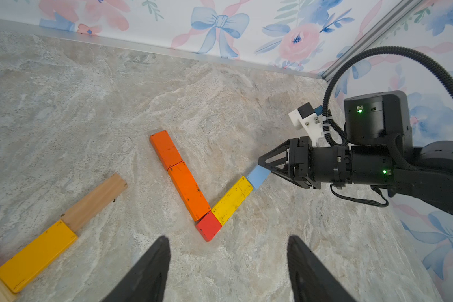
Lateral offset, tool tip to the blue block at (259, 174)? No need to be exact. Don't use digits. Six centimetres right
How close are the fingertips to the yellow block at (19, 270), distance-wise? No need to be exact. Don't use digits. Twenty-five centimetres
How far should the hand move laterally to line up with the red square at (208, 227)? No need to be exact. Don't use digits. Three centimetres left
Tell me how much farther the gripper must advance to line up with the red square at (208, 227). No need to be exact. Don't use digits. Fourteen centimetres
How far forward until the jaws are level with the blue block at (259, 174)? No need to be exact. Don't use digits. Twenty-five centimetres
